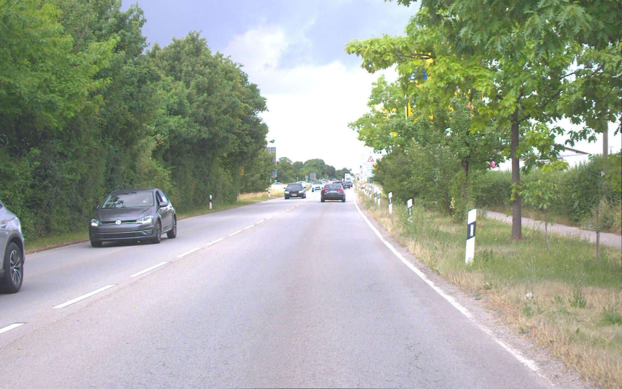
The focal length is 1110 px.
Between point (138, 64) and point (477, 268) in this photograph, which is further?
point (138, 64)

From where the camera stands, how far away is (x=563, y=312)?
1150 cm

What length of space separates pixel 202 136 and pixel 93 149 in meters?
21.6

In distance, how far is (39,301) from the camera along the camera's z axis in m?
13.9

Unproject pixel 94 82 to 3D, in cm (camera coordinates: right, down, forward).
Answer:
(-573, -287, 2963)

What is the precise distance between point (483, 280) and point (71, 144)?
62.6ft

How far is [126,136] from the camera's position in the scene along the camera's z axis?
43.0 meters

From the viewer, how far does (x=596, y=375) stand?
26.3 ft

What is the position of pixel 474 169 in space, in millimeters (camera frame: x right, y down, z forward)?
(5049, -635, 33902)

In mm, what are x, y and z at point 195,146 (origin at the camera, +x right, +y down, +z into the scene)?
(-5666, -2195, 55625)

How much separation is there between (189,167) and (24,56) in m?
30.8

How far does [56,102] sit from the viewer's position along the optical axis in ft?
93.4

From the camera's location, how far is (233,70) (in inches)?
2417

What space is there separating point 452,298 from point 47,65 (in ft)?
63.1

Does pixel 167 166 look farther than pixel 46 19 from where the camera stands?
Yes

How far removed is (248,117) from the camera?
6876 centimetres

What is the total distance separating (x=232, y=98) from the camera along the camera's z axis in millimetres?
60434

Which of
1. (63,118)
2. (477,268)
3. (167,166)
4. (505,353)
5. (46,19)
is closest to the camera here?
(505,353)

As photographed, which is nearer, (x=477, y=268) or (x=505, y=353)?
(x=505, y=353)

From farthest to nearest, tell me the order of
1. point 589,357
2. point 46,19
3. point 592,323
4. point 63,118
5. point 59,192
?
1. point 59,192
2. point 63,118
3. point 46,19
4. point 592,323
5. point 589,357

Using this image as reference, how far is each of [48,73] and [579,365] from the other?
884 inches

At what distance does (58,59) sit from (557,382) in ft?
78.4

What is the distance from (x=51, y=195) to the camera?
31.2 meters
